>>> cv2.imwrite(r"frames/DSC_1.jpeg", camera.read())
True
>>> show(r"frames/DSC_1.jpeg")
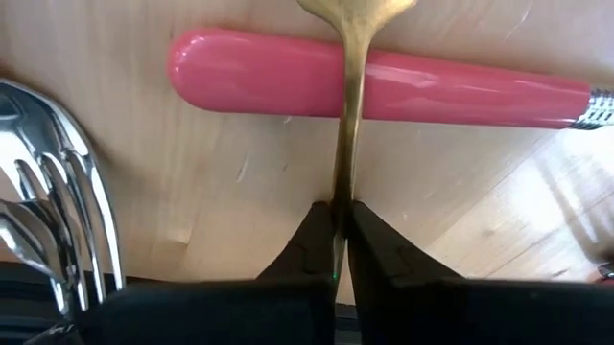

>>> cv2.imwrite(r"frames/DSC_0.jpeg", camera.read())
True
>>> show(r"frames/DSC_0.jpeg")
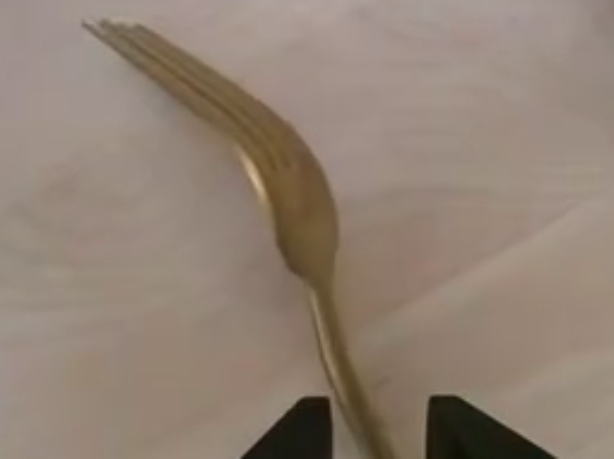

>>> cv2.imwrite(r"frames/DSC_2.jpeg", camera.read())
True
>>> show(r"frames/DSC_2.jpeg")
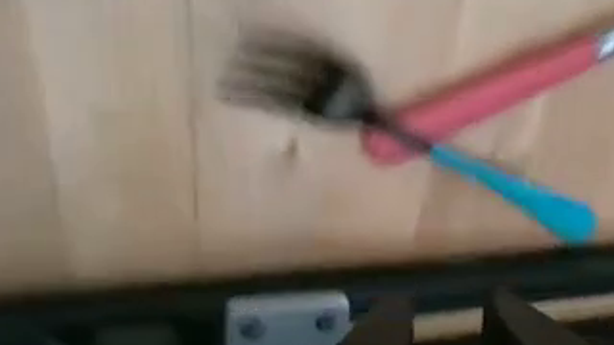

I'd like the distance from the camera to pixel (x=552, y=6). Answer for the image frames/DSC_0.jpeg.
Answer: Approximately 136 millimetres
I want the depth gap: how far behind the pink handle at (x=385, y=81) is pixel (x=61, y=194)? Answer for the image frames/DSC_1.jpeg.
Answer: Approximately 22 millimetres
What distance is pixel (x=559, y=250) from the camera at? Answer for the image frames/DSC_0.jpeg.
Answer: Approximately 137 millimetres
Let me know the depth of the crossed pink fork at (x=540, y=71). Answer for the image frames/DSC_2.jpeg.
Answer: Approximately 232 millimetres
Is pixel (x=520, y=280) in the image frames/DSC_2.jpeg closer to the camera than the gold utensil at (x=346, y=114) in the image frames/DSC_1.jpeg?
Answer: Nope
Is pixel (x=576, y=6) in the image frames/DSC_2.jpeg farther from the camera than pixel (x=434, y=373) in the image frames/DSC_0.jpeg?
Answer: Yep
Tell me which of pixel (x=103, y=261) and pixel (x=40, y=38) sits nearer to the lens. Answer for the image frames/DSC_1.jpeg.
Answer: Pixel (x=40, y=38)
